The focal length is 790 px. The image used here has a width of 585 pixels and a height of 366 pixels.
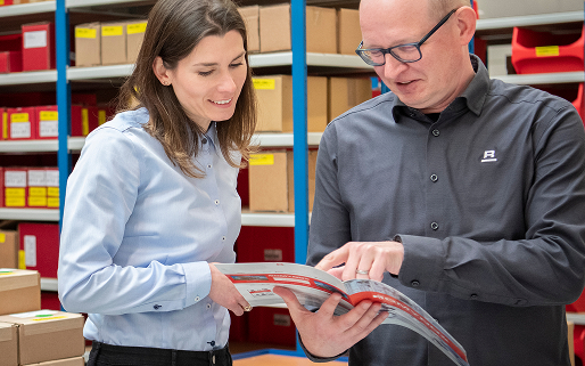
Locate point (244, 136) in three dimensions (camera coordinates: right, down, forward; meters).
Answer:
(-0.12, -0.12, 1.99)

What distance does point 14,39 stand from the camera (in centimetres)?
525

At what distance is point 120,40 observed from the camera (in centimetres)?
420

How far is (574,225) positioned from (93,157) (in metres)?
0.95

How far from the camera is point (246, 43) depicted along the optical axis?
1.93 m

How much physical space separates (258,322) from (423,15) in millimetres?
3163

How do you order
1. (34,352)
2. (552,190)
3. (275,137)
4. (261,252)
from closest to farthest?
(552,190), (34,352), (275,137), (261,252)

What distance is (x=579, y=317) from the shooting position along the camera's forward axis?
15.0 ft

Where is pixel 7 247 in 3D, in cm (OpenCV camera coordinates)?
(-173, 39, 478)

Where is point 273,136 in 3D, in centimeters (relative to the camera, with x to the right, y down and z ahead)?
(-9, -21, 358)

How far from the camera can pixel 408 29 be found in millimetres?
1426

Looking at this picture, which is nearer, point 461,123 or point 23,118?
point 461,123

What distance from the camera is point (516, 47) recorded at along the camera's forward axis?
4802 mm

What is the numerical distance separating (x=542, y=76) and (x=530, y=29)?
59cm

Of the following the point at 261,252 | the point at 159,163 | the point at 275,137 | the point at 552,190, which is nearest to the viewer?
the point at 552,190

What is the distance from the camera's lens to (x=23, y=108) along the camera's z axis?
4706mm

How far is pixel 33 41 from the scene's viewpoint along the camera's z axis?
15.4 feet

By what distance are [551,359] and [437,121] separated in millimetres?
469

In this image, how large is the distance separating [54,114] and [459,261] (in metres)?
3.73

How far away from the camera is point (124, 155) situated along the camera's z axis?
165 centimetres

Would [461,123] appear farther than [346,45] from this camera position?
No

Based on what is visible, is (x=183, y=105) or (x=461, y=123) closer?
(x=461, y=123)

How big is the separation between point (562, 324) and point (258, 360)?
2244 mm
